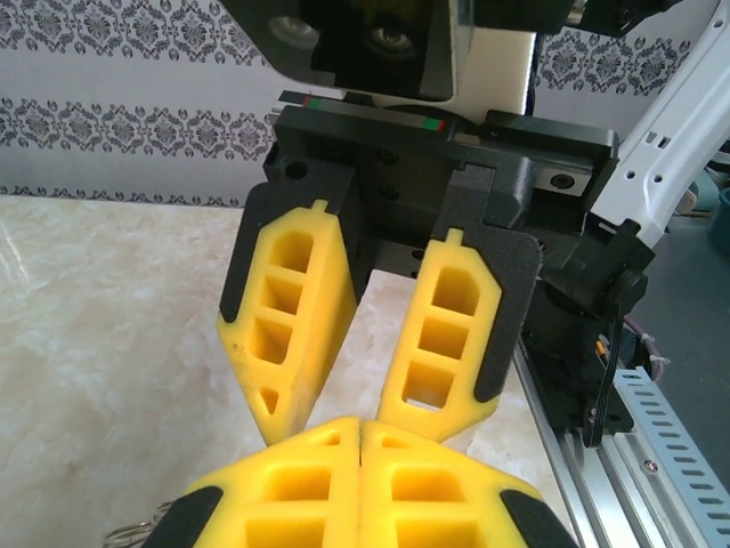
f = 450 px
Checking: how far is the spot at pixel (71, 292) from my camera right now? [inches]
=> 18.3in
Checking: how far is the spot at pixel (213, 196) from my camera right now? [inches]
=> 27.5in
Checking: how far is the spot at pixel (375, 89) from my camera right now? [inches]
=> 3.7in
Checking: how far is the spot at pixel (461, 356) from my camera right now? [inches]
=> 4.1in
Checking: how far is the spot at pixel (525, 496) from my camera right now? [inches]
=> 2.5in
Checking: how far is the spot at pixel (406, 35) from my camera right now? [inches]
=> 3.0in
